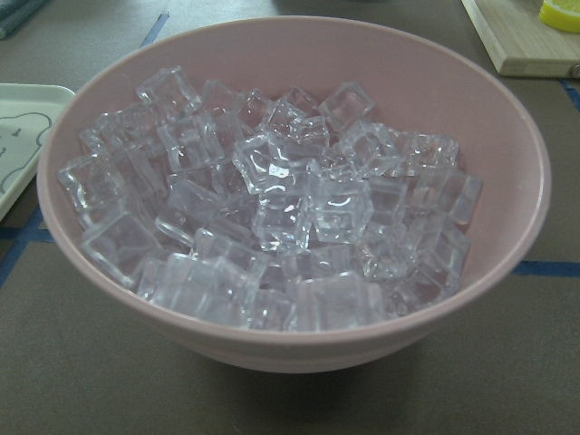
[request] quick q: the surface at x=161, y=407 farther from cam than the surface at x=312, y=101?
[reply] No
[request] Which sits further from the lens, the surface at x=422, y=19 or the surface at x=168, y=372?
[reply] The surface at x=422, y=19
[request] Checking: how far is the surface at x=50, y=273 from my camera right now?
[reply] Around 241 mm
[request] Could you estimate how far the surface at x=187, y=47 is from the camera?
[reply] Around 234 mm
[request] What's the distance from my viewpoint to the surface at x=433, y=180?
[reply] Around 205 mm
